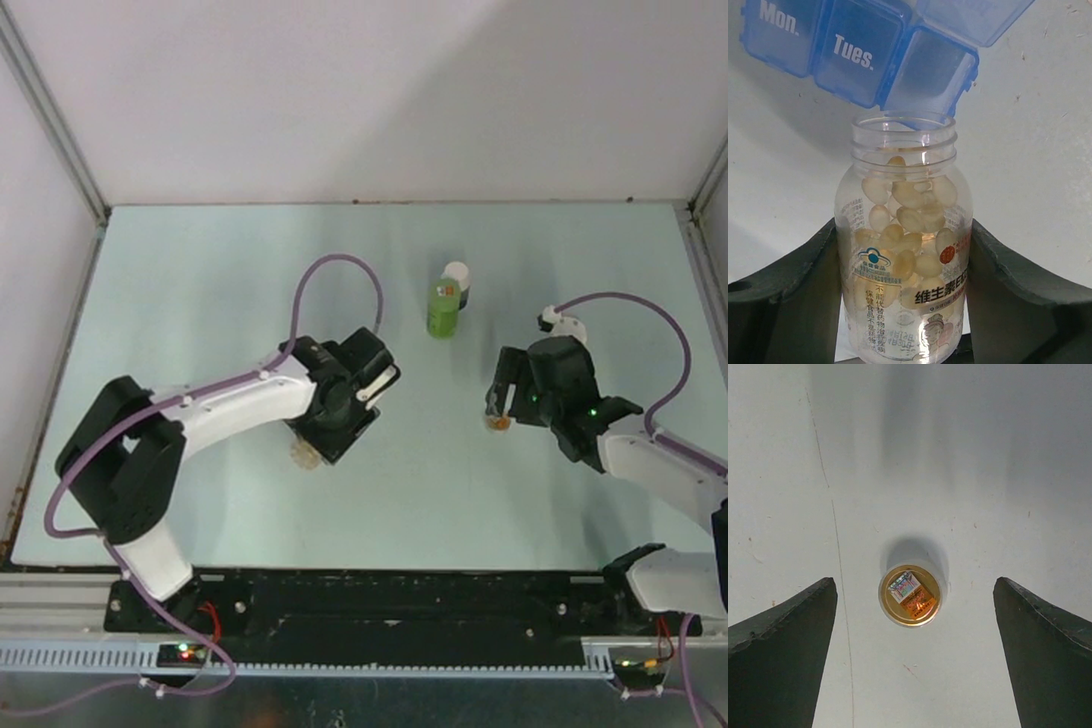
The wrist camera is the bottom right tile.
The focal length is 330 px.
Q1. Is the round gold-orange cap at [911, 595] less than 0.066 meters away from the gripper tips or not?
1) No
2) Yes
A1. 2

